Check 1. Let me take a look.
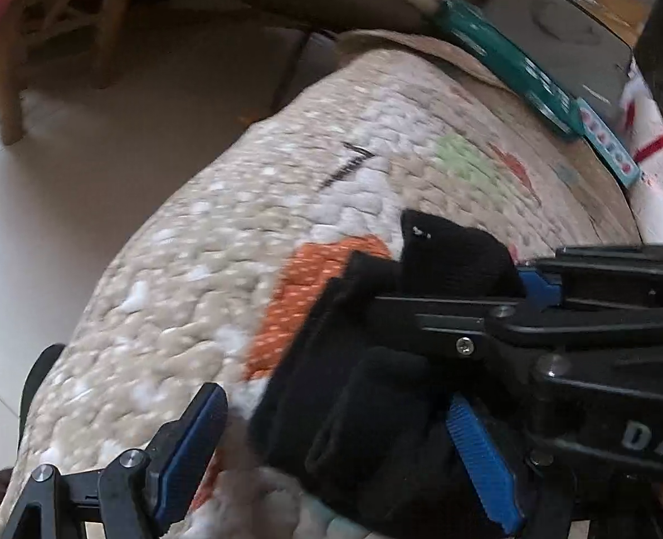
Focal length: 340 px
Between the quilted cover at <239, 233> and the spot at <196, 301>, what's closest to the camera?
the spot at <196, 301>
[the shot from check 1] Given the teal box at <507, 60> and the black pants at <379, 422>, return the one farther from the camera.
the teal box
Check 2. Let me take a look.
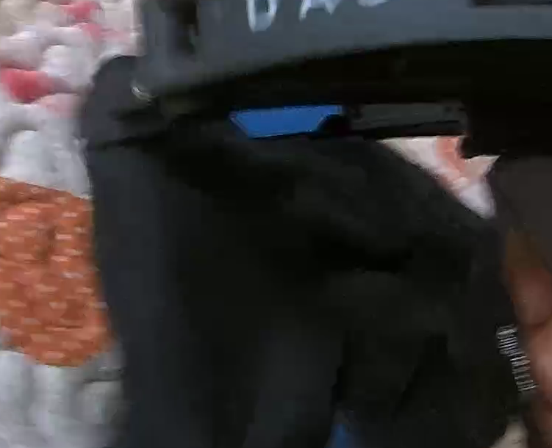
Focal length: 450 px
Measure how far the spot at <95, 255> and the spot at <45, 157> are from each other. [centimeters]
3.5 cm
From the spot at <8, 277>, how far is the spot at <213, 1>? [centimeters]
8.2 cm
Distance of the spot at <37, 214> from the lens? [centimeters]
11.2 cm
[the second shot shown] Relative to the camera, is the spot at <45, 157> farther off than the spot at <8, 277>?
yes
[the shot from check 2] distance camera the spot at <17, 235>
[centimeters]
10.4 cm
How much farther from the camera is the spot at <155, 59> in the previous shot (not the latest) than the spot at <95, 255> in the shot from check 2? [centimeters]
55.3 cm
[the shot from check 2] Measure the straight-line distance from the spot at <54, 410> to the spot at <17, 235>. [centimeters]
4.6 cm
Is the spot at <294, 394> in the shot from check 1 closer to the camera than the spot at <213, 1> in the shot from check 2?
no
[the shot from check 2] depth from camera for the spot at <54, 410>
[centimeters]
9.1 cm
